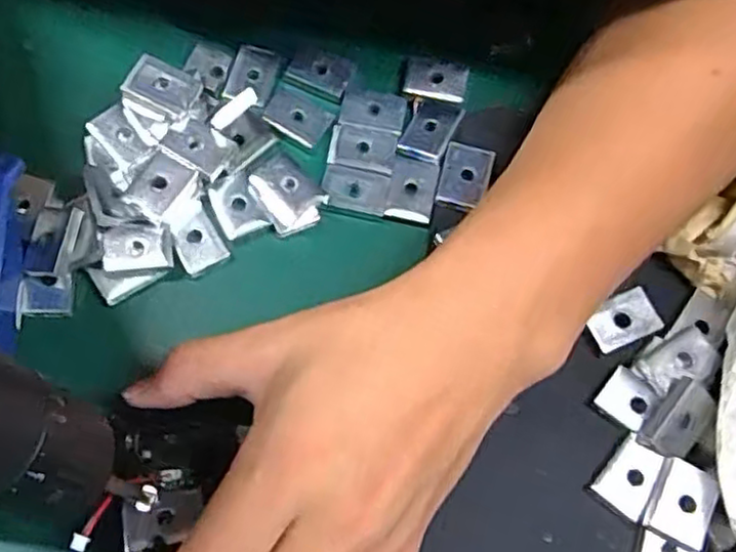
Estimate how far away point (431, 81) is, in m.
0.31
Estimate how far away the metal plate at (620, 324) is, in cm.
27.8
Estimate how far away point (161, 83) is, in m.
0.29
